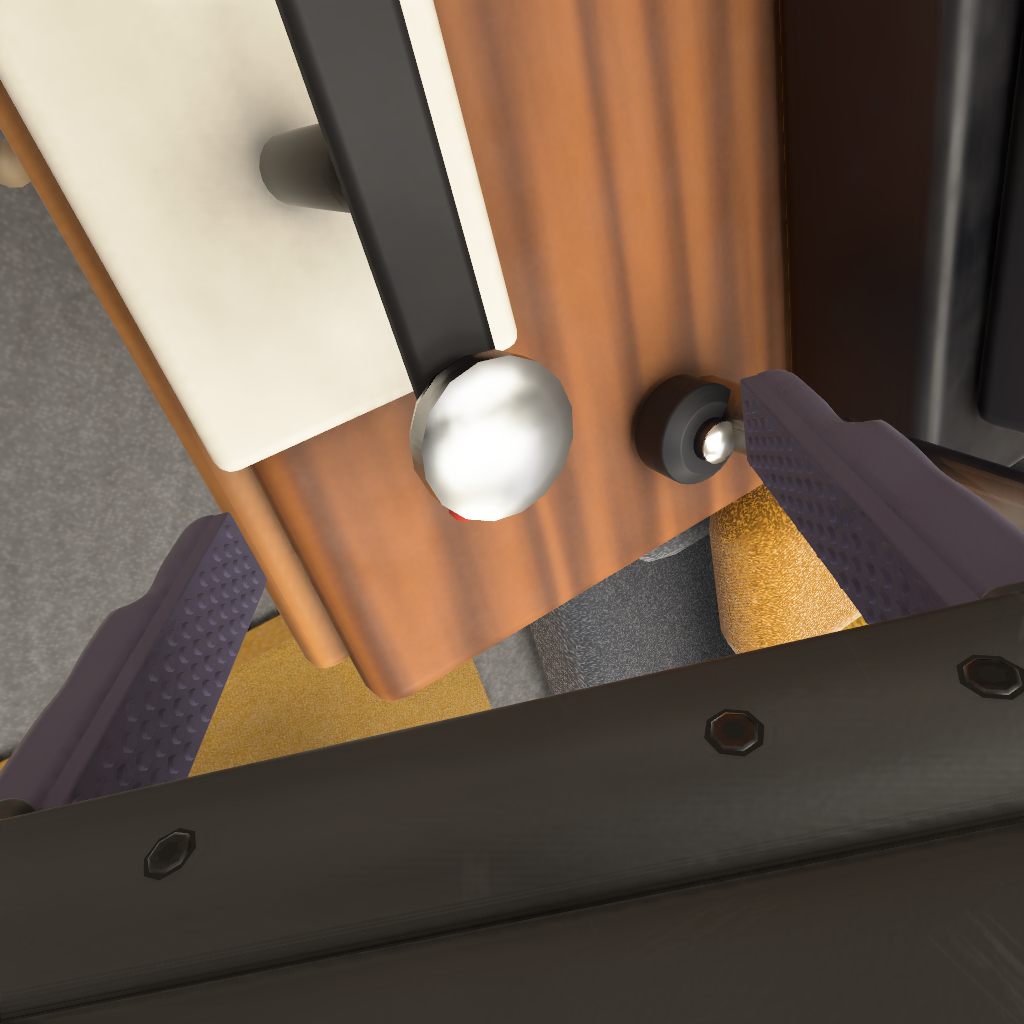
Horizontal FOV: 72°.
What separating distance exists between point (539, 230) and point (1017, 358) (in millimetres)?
199

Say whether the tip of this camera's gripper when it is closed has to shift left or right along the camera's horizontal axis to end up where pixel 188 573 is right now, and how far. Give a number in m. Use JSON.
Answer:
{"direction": "left", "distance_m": 0.056}

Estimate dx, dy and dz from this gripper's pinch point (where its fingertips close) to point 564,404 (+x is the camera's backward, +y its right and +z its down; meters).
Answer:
(-0.013, 0.018, -0.020)

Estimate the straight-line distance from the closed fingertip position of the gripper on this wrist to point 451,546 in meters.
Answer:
0.152

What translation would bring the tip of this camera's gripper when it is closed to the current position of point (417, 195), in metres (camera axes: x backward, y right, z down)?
(0.009, -0.014, -0.059)

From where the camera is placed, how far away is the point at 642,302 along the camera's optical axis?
302 mm

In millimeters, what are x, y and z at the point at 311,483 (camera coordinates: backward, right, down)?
(-260, -74, -11)

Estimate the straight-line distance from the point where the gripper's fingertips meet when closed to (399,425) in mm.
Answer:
125

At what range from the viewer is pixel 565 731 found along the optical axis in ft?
0.204

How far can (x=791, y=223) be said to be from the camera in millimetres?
316

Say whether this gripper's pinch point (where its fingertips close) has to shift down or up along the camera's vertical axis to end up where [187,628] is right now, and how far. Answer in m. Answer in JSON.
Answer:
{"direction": "down", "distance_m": 0.027}

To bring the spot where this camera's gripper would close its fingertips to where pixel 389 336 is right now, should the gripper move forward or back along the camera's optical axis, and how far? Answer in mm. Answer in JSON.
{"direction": "forward", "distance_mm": 88}

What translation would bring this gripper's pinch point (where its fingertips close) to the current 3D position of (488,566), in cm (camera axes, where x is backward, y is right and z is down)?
(-16.3, -0.5, 3.0)

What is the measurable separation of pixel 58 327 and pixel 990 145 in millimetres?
1081

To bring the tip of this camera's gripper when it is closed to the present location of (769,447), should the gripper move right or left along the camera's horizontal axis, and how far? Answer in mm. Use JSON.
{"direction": "right", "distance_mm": 53}

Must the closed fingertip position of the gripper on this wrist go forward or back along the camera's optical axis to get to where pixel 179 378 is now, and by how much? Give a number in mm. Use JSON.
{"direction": "forward", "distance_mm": 62}

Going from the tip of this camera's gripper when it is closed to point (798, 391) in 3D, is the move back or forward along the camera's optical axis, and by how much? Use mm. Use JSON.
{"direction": "back", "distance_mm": 23}

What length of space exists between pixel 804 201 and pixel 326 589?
0.863 ft

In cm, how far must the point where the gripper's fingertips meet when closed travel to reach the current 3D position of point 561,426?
2.6

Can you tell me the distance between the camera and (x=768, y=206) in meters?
0.316
